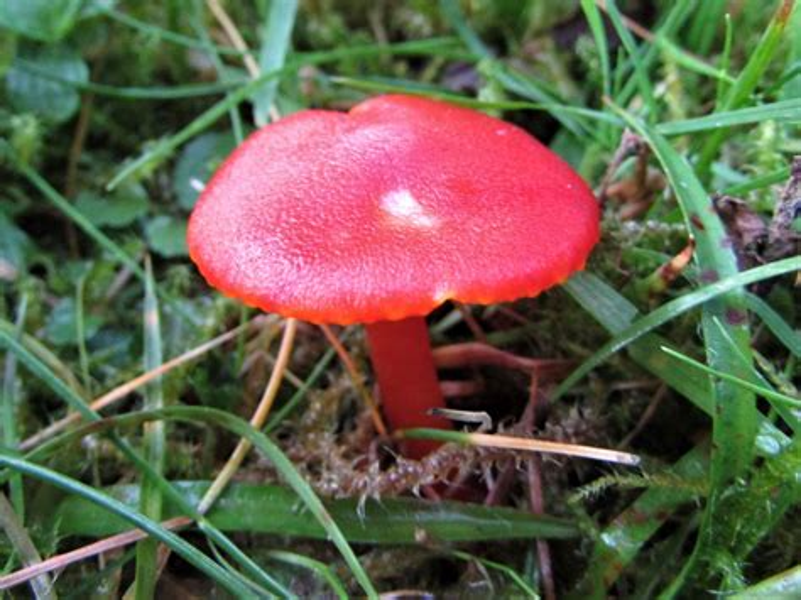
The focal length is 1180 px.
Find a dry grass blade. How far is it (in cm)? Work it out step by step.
Pixel: (137, 384)
Edges: (21, 447), (264, 316)
Size in pixels = sqrt((264 - 21)^2 + (447 - 316)^2) = 276 px
True size: about 2.6 cm
Distance from the camera = focal length * true size / size in pixels = 1180 * 2.6 / 276 = 11.1 cm
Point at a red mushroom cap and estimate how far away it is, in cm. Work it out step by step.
Pixel: (389, 213)
Edges: (190, 223), (595, 203)
Size in pixels = sqrt((595 - 190)^2 + (223 - 203)^2) = 405 px
True size: about 3.2 cm
Distance from the camera = focal length * true size / size in pixels = 1180 * 3.2 / 405 = 9.3 cm
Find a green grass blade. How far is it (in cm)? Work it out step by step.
Pixel: (345, 514)
Edges: (61, 509), (573, 524)
Size in pixels = sqrt((573 - 61)^2 + (524 - 509)^2) = 512 px
True size: about 4.3 cm
Distance from the camera = focal length * true size / size in pixels = 1180 * 4.3 / 512 = 9.9 cm
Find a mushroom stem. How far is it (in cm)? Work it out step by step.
Pixel: (406, 379)
Edges: (392, 321), (425, 455)
Size in pixels = sqrt((425 - 392)^2 + (455 - 321)^2) = 138 px
True size: about 1.2 cm
Distance from the camera = focal length * true size / size in pixels = 1180 * 1.2 / 138 = 10.3 cm
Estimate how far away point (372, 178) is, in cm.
9.4
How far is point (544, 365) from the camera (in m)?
0.108
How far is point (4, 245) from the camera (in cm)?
12.4
